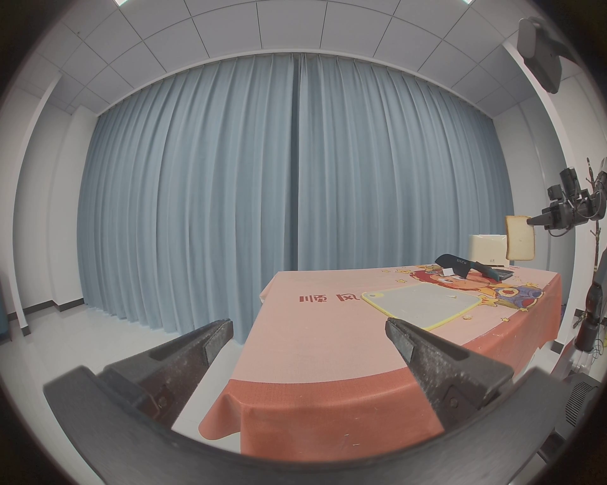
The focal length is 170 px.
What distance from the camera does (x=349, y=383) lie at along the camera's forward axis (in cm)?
13.3

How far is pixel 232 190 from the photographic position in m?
1.162

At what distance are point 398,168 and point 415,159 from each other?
0.768 feet

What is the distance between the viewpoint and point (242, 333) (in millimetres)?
1195

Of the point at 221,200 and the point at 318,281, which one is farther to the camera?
the point at 221,200

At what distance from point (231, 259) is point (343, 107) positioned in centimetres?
159.9

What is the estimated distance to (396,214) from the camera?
47.78 inches

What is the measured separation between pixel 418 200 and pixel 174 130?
2301 mm

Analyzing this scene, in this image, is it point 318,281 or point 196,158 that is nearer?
point 318,281

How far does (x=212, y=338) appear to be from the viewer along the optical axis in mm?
75

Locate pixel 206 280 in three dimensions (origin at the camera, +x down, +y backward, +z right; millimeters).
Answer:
(310, -1166, -749)

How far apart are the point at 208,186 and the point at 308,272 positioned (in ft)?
3.477

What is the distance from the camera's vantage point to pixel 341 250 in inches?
49.27

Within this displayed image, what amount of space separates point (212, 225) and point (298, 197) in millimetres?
691

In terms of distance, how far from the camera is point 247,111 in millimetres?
1152

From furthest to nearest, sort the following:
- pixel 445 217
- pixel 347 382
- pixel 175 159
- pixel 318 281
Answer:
1. pixel 445 217
2. pixel 175 159
3. pixel 318 281
4. pixel 347 382

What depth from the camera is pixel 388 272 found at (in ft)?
2.016

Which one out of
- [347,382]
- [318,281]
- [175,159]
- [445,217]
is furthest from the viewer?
[445,217]

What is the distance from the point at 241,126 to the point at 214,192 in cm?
59.6

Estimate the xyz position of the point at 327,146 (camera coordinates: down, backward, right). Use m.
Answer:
(-0.736, -1.164, 0.194)

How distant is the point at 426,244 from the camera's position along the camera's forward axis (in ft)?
4.144

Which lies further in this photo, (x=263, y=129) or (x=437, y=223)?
(x=437, y=223)

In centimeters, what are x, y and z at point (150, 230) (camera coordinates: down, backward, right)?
(-9.6, -112.8, -134.1)
